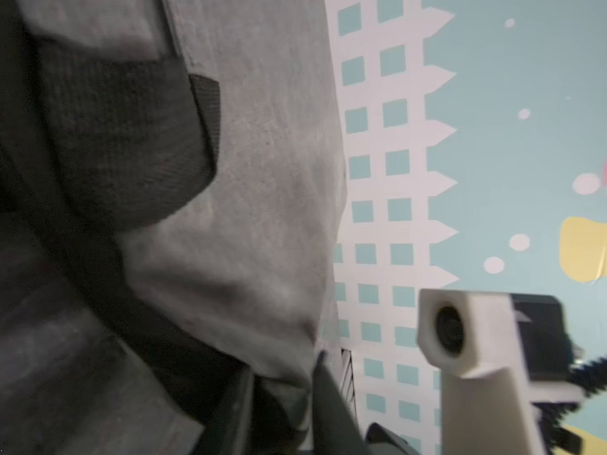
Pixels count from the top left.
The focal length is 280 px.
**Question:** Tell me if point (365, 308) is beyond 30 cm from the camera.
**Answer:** Yes.

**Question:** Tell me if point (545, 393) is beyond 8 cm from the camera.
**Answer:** Yes.

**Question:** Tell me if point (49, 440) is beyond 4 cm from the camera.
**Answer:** Yes.

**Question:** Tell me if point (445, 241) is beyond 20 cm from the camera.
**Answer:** Yes.

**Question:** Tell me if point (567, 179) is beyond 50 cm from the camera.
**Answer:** No.

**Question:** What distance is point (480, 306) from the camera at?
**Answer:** 11.7 cm.

